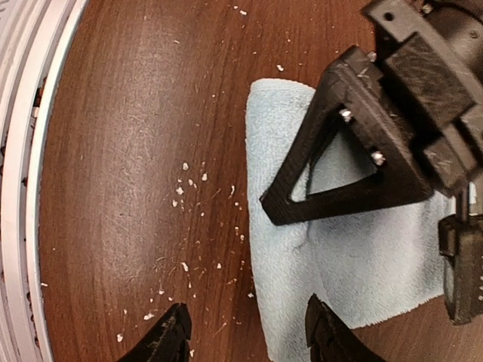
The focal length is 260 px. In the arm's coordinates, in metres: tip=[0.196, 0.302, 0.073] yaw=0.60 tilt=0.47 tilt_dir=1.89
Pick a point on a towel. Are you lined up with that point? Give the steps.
Towel: at (373, 264)
Going straight down, the gripper lands at: (235, 271)
Offset right in the picture ≈ 0.089 m
Offset up in the picture ≈ -0.001 m
Picture right, in the arm's axes = (cos(yaw), sin(yaw)) = (cos(0.60), sin(0.60)) = (0.825, 0.565)
Picture up, in the arm's axes = (-sin(yaw), cos(yaw)) = (-0.565, 0.825)
Move = offset right × picture right + offset up × picture up = 0.089 × (0.825, 0.565) + (-0.001) × (-0.565, 0.825) = (0.074, 0.049) m
Goal = tip + move = (0.196, 0.302) + (0.074, 0.049) = (0.270, 0.351) m
Distance to move = √(0.074² + 0.049²) = 0.089 m
Lined up (within 0.02 m)? 0.089 ≥ 0.02, so no
